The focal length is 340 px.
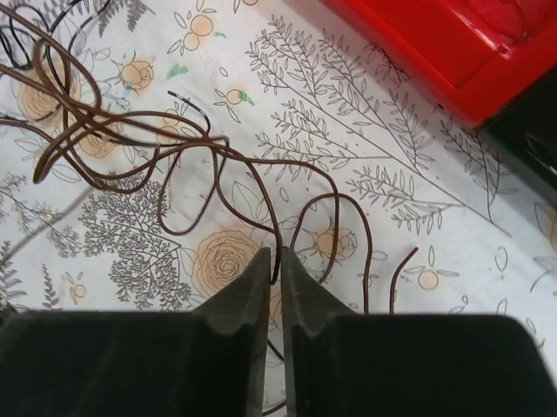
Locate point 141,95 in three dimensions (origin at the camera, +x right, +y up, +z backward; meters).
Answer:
(-0.075, 0.064, -0.186)

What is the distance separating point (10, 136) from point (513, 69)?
0.25 metres

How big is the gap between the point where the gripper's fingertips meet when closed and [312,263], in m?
0.03

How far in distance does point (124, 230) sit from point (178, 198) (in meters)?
0.04

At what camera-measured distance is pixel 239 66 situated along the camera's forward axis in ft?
0.58

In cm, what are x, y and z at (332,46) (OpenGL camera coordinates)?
(2.6, 8.2, -16.8)

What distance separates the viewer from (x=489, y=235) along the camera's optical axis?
156 millimetres

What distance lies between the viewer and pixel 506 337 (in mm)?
33

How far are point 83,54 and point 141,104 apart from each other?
48mm

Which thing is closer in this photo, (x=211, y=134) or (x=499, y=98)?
(x=499, y=98)

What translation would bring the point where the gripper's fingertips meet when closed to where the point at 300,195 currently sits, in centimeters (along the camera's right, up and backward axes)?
(1.2, 2.7, -2.2)

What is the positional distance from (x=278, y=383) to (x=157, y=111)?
15.7cm

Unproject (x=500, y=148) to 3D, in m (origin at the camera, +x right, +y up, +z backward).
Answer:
(0.085, 0.025, -0.130)

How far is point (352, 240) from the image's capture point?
0.17 meters

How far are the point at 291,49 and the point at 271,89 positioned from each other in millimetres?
22

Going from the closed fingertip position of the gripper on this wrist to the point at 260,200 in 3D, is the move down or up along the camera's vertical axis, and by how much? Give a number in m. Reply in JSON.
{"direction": "up", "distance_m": 0.025}

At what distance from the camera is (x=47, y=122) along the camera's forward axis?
0.20 meters

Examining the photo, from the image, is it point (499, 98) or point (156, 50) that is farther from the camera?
point (156, 50)

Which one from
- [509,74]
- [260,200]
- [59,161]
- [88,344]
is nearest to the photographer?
[88,344]

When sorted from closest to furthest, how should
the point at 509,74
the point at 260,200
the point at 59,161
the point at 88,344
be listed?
the point at 88,344 < the point at 509,74 < the point at 260,200 < the point at 59,161

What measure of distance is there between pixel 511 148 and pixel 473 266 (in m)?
0.06

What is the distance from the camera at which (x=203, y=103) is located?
18.0 cm

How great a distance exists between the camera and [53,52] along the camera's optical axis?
0.20m

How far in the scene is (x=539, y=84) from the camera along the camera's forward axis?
110mm

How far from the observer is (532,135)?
0.12 metres

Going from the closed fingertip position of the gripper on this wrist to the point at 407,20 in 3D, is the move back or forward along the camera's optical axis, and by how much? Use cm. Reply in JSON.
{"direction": "back", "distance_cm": 2.2}
